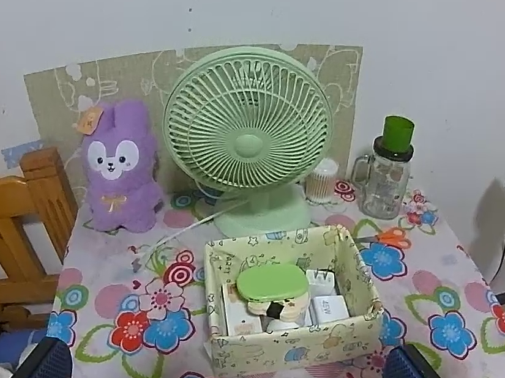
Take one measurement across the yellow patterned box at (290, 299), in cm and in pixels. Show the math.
Physical size ≈ 17.6 cm
Endpoints: (282, 232), (299, 367)
Apparent size = sqrt((299 - 282)^2 + (367 - 232)^2) = 136 px
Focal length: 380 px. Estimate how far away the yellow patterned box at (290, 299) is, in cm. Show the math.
Depth = focal length * physical size / apparent size = 380 * 17.6 / 136 = 49.2 cm
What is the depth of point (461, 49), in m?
0.577
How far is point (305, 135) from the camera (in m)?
0.441
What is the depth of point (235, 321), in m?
0.476
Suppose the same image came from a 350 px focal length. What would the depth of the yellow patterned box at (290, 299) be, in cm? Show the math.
Depth = focal length * physical size / apparent size = 350 * 17.6 / 136 = 45.3 cm
